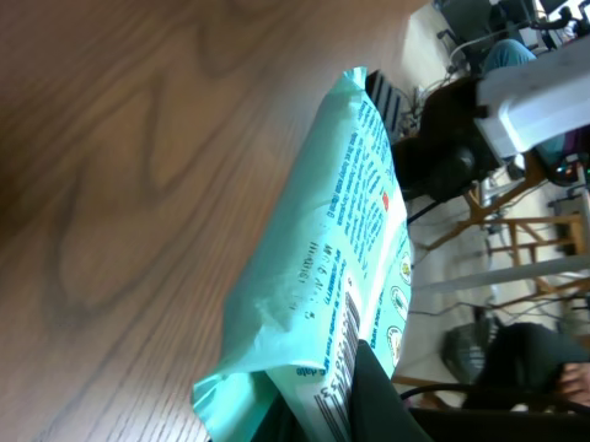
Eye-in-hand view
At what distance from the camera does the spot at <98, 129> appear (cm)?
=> 27.9
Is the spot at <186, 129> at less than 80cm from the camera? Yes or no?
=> yes
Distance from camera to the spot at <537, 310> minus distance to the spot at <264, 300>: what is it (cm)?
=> 308.9
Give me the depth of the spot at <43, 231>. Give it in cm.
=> 23.8
